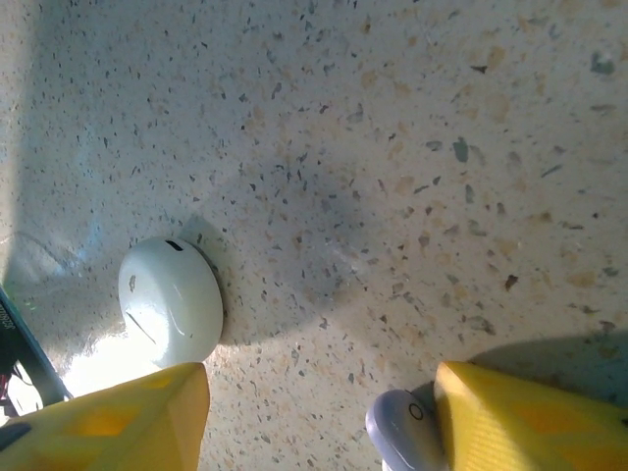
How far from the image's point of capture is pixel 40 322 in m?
0.28

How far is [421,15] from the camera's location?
8.1cm

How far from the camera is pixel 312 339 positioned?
0.12 meters

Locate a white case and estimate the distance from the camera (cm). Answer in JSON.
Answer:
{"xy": [172, 299], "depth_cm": 12.4}

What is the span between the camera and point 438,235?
0.287 ft

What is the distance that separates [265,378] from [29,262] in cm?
22.7

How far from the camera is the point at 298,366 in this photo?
12.2 centimetres

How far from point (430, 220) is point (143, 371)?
0.542 ft

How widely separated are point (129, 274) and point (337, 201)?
8.2 cm

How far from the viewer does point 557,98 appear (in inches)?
2.72

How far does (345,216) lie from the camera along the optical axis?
101 millimetres

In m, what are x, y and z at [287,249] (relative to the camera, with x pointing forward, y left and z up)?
(0.116, 0.009, -0.003)

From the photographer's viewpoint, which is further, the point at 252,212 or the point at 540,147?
the point at 252,212

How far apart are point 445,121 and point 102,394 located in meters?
0.09

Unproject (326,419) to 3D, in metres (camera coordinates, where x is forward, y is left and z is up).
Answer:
(0.119, -0.003, -0.056)

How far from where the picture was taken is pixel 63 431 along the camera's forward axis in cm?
6.3

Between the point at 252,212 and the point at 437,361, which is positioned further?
the point at 252,212
